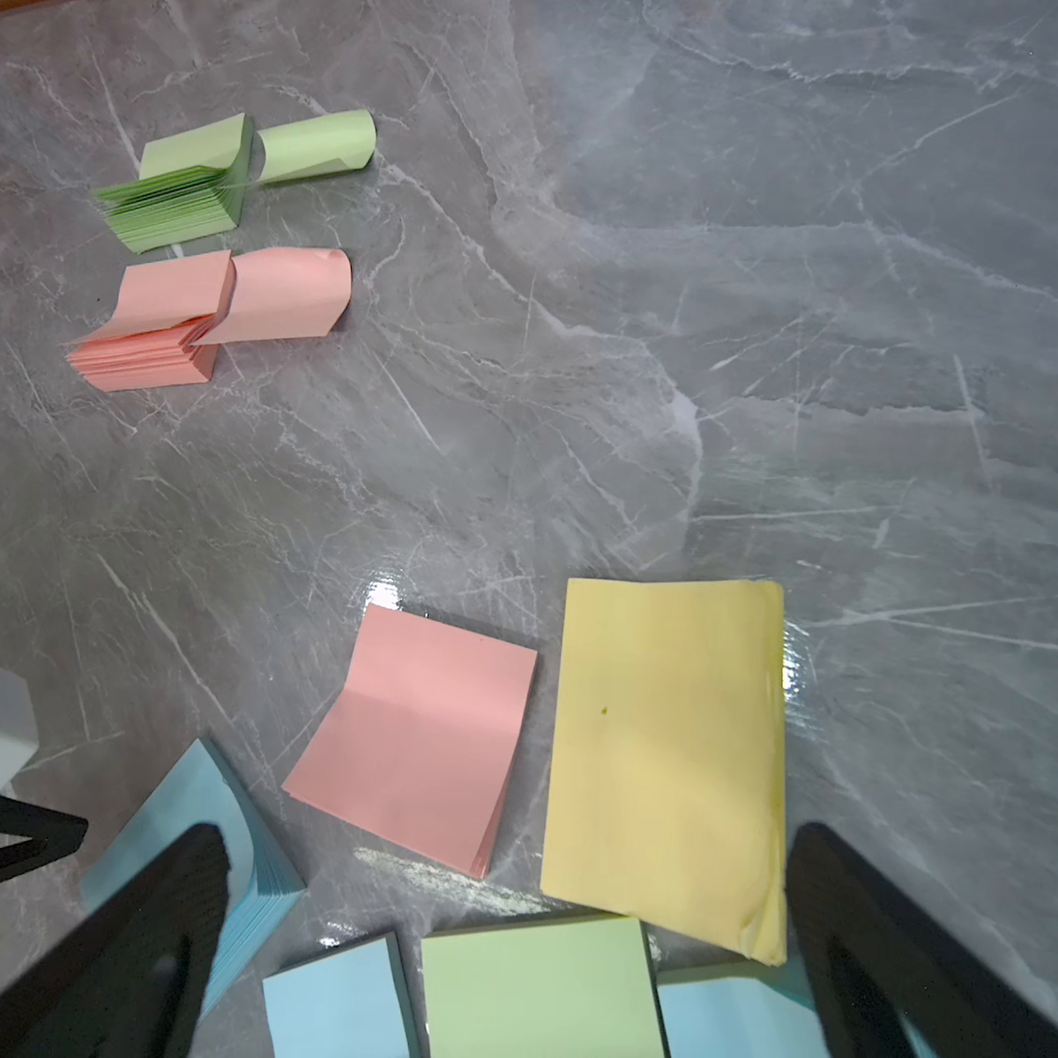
**Which sits further from the lens, the pink page near (175, 292) or the green page near (534, 989)?**
pink page

**Before I pick it up, is the pink paper near (405, 762) wider than 0.11 m?**
Nope.

**please estimate depth for the pink paper near (405, 762)
I need it in m. No need to be exact. Just the number.**
0.22

**how far away is the pink page near (175, 292) from the pink paper near (405, 762)
I need it in m. No need to be exact. Just the number.**
0.29

